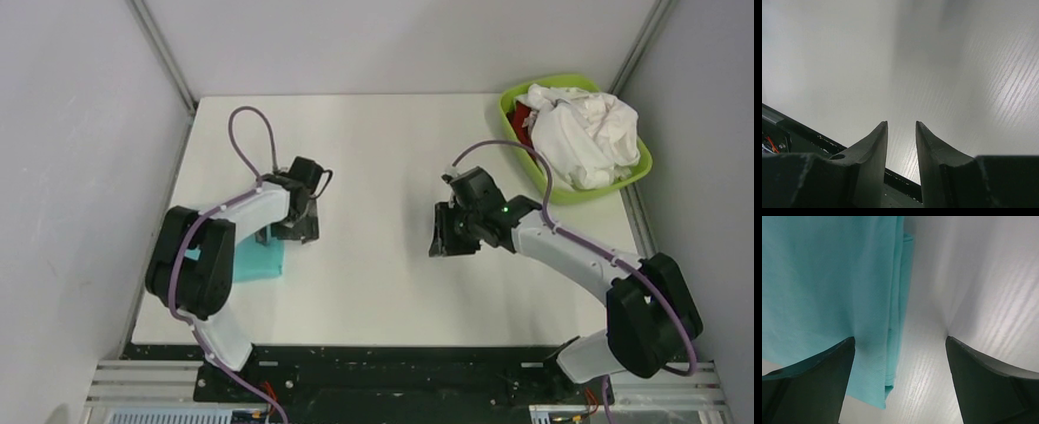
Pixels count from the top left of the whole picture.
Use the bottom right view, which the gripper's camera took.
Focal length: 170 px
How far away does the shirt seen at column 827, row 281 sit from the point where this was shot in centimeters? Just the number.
15.0
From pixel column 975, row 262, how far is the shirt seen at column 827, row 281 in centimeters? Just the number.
12.3
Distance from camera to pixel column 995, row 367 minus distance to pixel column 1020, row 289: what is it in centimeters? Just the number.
-3.6
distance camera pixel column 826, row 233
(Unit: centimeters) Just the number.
13.1
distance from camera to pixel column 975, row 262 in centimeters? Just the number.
11.8
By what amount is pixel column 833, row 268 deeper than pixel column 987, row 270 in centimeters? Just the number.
2.6
